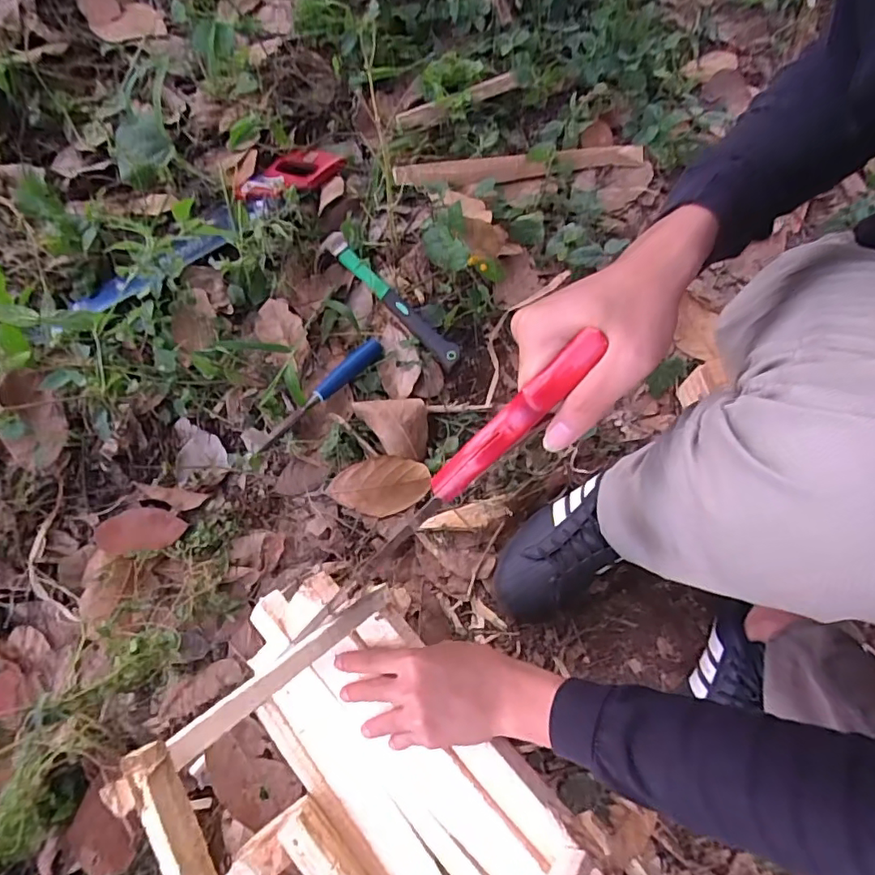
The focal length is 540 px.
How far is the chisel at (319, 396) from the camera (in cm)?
68.9
